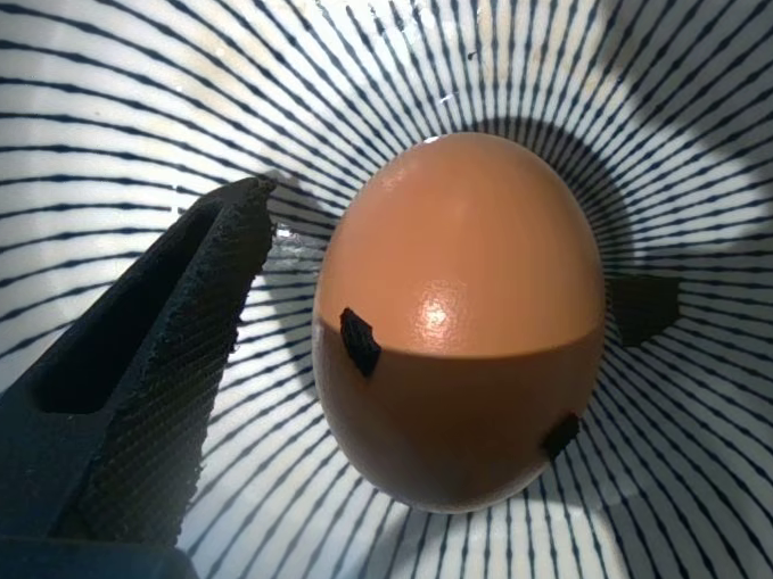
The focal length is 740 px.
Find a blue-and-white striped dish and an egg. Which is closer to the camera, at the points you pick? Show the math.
Blue-and-white striped dish: at (763, 26), depth: about 10.9 cm
Egg: at (459, 294), depth: about 8.7 cm
Depths: 8.7 < 10.9
Answer: egg
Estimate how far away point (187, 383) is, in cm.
9.2
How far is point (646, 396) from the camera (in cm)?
13.8
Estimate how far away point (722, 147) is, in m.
0.119
